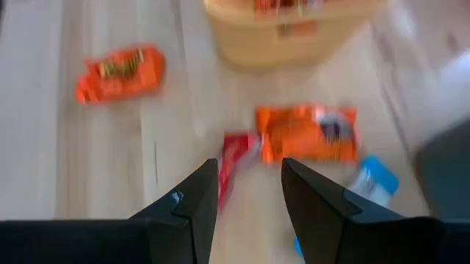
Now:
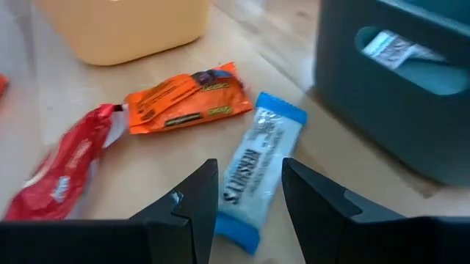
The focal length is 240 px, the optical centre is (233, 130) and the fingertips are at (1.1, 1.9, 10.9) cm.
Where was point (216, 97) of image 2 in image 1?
[330, 145]
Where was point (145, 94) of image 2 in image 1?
[272, 119]
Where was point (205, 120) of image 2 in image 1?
[317, 162]
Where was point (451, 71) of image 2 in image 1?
out of view
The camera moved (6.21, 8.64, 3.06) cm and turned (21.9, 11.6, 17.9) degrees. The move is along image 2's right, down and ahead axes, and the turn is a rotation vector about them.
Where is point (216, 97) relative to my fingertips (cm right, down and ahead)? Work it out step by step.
Same point in image 1: (330, 145)
Lens distortion: small
Without the rotation = (330, 145) rotated by (-21.9, -11.6, -17.9) degrees = (297, 214)
Shift in y = 214 - 97 = 117 px
Pixels from centre = 214 - 130 = 84 px
Depth = (focal length * move down - pixels from centre * move ahead) / shift = (240 * 8.64 - 84 * 3.06) / 117 = (2073.6 - 257.04) / 117 = 1816.56 / 117 = 15.5 cm
Right of the camera = (x - centre x) * depth / focal length = (216 - 233) * 15.5 / 240 = -1.1 cm
Down from the camera = (y - centre y) * depth / focal length = (97 - 130) * 15.5 / 240 = -2.1 cm
Offset = (right, down, depth) - fingertips = (-1.1, -2.1, 15.5) - (1.1, 1.9, 10.9) = (-2.2, -4.0, 4.6) cm
Between the fingers? no
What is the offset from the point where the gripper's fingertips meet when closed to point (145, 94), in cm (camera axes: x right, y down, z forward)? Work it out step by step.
Same point in image 1: (272, 119)
Lens distortion: small
Without the rotation = (272, 119) rotated by (-21.9, -11.6, -17.9) degrees = (233, 208)
Shift in y = 208 - 94 = 114 px
Pixels from centre = 208 - 130 = 78 px
Depth = (focal length * move down - pixels from centre * move ahead) / shift = (240 * 8.64 - 78 * 3.06) / 114 = (2073.6 - 238.68) / 114 = 1834.92 / 114 = 16.1 cm
Right of the camera = (x - centre x) * depth / focal length = (145 - 233) * 16.1 / 240 = -5.9 cm
Down from the camera = (y - centre y) * depth / focal length = (94 - 130) * 16.1 / 240 = -2.4 cm
Offset = (right, down, depth) - fingertips = (-5.9, -2.4, 16.1) - (1.1, 1.9, 10.9) = (-7.0, -4.3, 5.2) cm
Between the fingers? no
